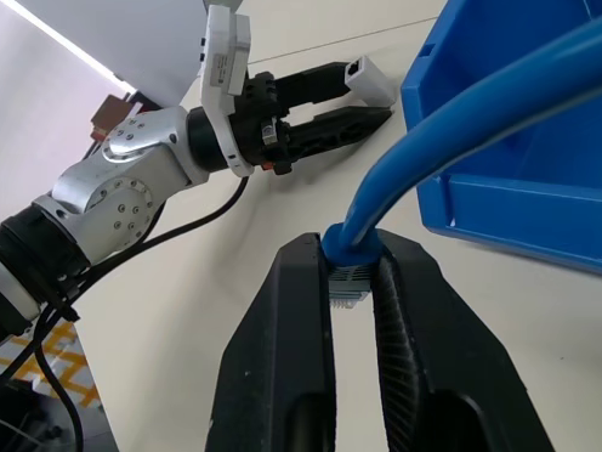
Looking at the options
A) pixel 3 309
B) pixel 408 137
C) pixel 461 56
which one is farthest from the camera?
pixel 3 309

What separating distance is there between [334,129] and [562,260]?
18.9 cm

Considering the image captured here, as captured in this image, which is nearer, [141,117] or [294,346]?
[294,346]

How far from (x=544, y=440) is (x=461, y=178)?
139mm

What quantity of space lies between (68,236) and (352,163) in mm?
194

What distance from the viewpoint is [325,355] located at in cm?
6.3

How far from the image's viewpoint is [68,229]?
0.299 m

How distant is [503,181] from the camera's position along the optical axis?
6.74 inches

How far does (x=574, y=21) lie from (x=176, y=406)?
34.2cm

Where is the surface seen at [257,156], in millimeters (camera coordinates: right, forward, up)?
(-29, 323, 47)

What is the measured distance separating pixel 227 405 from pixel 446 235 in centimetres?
15.9

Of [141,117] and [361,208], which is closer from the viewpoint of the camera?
[361,208]

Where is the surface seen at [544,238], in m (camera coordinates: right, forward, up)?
(0.084, 0.166, -0.004)

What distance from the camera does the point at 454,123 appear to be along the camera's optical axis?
5.8cm

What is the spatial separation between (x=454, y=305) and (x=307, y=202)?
0.948 ft

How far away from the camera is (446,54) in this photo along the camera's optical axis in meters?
0.189

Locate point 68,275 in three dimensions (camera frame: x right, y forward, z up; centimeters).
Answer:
(-15.0, 30.8, -3.2)

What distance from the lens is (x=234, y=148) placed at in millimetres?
313

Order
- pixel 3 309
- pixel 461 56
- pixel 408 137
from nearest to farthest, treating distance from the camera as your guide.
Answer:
1. pixel 408 137
2. pixel 461 56
3. pixel 3 309

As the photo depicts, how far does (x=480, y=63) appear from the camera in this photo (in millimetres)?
197

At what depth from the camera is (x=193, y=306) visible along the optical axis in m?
0.404

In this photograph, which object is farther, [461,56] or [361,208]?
[461,56]

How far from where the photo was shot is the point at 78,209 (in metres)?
0.303
